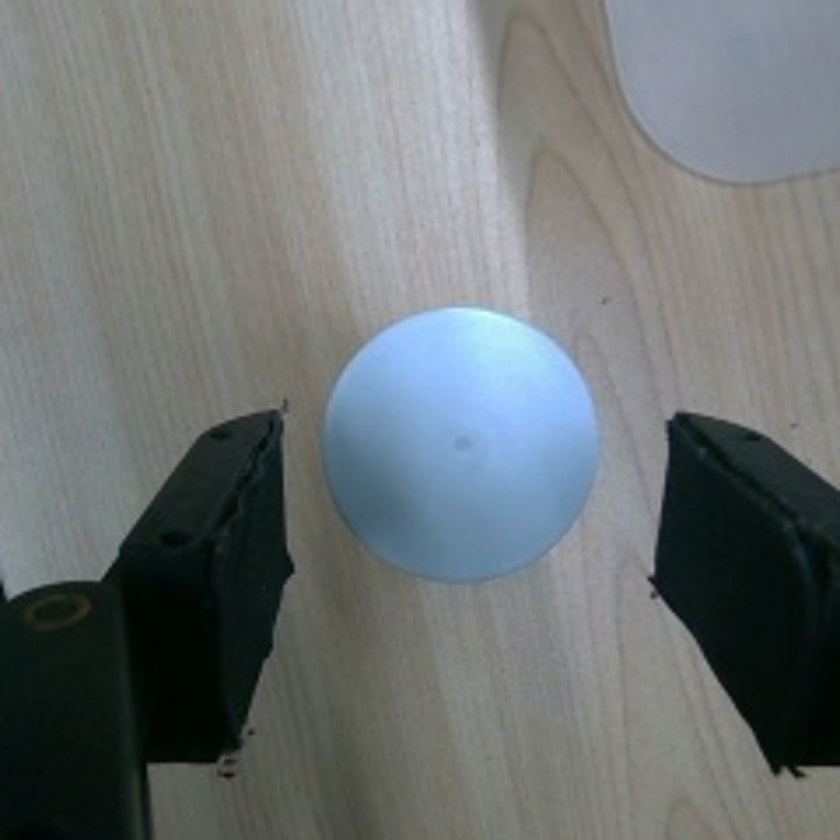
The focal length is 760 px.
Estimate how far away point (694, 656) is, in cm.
16.8
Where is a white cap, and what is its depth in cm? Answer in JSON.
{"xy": [463, 428], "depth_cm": 10.8}
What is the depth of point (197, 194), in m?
0.157
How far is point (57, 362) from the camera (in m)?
0.158
